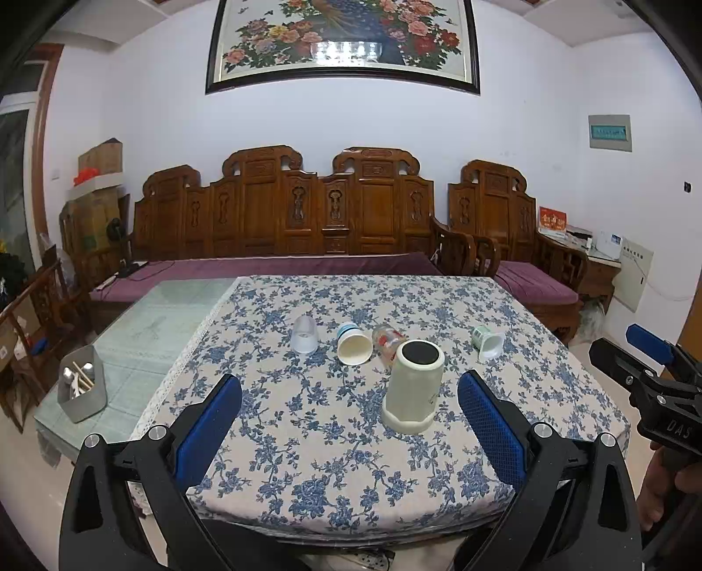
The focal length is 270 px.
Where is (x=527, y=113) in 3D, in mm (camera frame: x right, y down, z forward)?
(1291, -1351, 1303)

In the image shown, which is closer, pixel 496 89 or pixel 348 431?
pixel 348 431

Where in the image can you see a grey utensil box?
(81, 391)

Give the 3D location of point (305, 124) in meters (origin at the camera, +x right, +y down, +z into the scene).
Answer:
(-0.279, -1.076, 1.397)

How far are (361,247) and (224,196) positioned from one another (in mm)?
947

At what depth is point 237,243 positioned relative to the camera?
157.8cm

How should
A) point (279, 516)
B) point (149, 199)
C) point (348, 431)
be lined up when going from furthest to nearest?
point (149, 199) > point (348, 431) > point (279, 516)

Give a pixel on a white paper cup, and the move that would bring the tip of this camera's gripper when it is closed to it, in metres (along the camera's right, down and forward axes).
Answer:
(353,349), offset (0.006, 0.069, 0.408)

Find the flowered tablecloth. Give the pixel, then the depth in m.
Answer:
(334, 439), 0.377 m

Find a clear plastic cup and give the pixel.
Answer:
[305,335]

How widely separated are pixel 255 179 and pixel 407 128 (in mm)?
1007

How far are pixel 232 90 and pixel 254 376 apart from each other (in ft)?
5.930

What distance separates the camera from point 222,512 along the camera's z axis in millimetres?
246

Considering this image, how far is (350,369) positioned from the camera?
52.9cm

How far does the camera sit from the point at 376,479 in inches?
12.34

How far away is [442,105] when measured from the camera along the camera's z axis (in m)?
1.335

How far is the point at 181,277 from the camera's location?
1257mm

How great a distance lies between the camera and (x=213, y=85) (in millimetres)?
1215

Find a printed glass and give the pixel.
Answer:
(386, 341)

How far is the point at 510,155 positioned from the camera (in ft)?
4.744

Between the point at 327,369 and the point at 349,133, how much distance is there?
4.792ft

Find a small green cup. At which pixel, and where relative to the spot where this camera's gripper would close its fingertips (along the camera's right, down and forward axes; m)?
(488, 344), offset (0.308, 0.067, 0.411)

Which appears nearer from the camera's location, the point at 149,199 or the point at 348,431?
the point at 348,431
